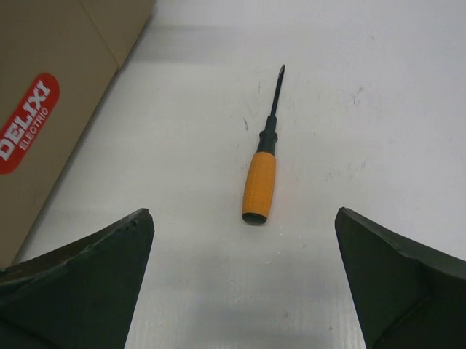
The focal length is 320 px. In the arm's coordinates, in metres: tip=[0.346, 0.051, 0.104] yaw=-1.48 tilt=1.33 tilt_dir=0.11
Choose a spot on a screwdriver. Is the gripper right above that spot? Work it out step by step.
Screwdriver: pixel (261, 174)
Spot straight below the gripper: (256, 255)
Offset right in the image ≈ 0.006 m
Offset up in the image ≈ 0.057 m
Image right, in the arm's axes = (cos(yaw), sin(yaw)) = (cos(-1.48), sin(-1.48)) = (0.091, -0.996)
Image up, in the arm's axes = (-sin(yaw), cos(yaw)) = (0.996, 0.091)
Move = offset right × image right + offset up × image up = 0.006 × (0.091, -0.996) + 0.057 × (0.996, 0.091) = (0.057, -0.001) m
Goal = tip + move = (0.346, 0.051) + (0.057, -0.001) = (0.403, 0.050) m
Length of the move = √(0.057² + (-0.001)²) = 0.057 m
Lined up (within 0.02 m)? 0.057 ≥ 0.02, so no
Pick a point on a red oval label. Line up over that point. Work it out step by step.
Red oval label: pixel (17, 136)
Spot straight below the gripper: (256, 255)
Offset right in the image ≈ -0.155 m
Offset up in the image ≈ 0.066 m
Image right, in the arm's axes = (cos(yaw), sin(yaw)) = (cos(-1.48), sin(-1.48)) = (0.091, -0.996)
Image up, in the arm's axes = (-sin(yaw), cos(yaw)) = (0.996, 0.091)
Move = offset right × image right + offset up × image up = -0.155 × (0.091, -0.996) + 0.066 × (0.996, 0.091) = (0.052, 0.160) m
Goal = tip + move = (0.346, 0.051) + (0.052, 0.160) = (0.398, 0.211) m
Length of the move = √(0.052² + 0.160²) = 0.168 m
Already lined up (within 0.02 m)? 0.168 ≥ 0.02, so no
